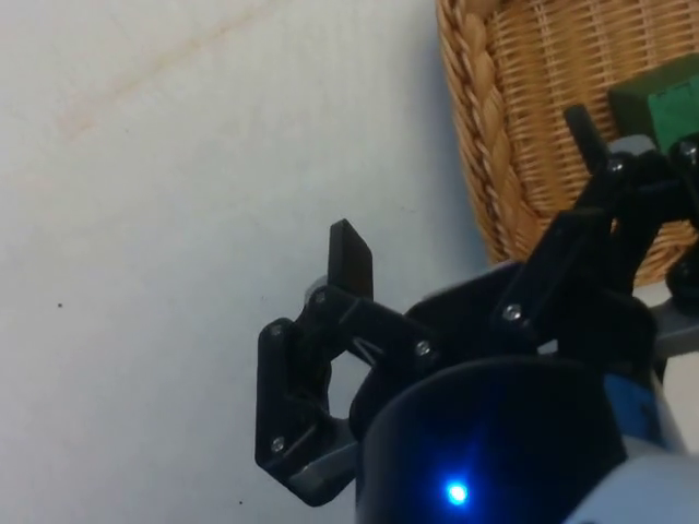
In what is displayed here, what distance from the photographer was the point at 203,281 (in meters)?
0.43

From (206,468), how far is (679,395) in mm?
325

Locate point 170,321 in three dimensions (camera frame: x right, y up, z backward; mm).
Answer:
(-118, -31, -434)

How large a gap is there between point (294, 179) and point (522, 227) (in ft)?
0.46

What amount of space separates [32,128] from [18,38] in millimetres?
51

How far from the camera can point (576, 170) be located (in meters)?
0.39

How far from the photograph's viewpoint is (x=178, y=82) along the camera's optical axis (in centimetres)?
38.9

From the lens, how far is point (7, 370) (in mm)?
446

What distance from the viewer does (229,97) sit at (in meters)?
0.39

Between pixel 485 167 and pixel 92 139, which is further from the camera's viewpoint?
pixel 92 139

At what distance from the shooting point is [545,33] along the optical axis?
0.37 metres

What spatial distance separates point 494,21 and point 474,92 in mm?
61

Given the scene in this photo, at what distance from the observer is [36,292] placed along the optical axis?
1.407 feet

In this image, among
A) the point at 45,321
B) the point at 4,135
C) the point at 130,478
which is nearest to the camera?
the point at 4,135

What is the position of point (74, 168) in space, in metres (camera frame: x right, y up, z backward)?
(-0.168, 0.064, -0.405)

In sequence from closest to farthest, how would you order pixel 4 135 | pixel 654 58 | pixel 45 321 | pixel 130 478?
1. pixel 654 58
2. pixel 4 135
3. pixel 45 321
4. pixel 130 478

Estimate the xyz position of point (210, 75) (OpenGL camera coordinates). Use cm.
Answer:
(-8.2, 11.5, -38.8)

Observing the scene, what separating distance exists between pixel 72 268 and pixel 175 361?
88 millimetres

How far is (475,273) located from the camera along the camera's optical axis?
0.42m

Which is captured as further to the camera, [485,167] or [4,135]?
[4,135]

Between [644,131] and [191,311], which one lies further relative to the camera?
[191,311]

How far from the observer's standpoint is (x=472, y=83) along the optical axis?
0.33 metres

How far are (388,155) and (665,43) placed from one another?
164 millimetres
